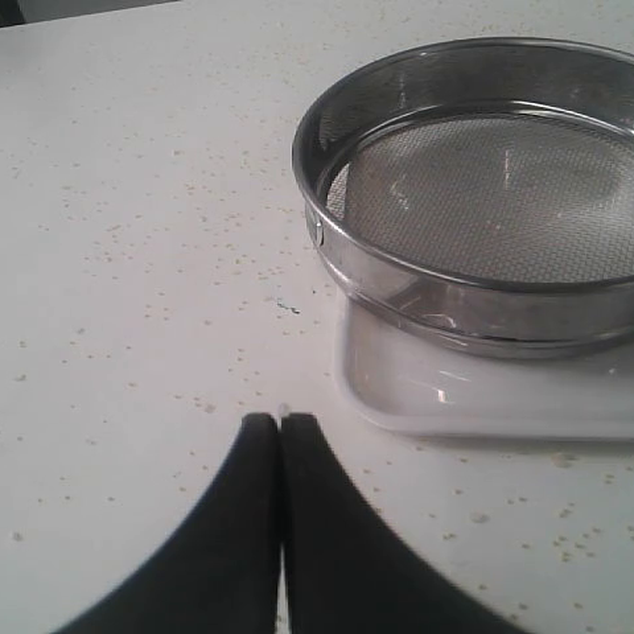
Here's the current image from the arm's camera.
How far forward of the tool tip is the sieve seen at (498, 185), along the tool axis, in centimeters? 24.1 centimeters forward.
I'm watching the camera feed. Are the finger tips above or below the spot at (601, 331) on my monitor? In the image, the finger tips are below the spot at (601, 331).
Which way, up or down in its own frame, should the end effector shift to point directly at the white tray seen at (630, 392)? Go down.
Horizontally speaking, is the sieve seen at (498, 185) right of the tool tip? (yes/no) yes
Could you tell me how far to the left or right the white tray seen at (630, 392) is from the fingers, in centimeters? 14.3 centimeters to the right.
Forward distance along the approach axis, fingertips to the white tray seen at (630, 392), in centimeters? Roughly 13.1 centimeters ahead of the tips.
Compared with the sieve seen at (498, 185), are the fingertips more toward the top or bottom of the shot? The fingertips are closer to the bottom edge than the sieve seen at (498, 185).
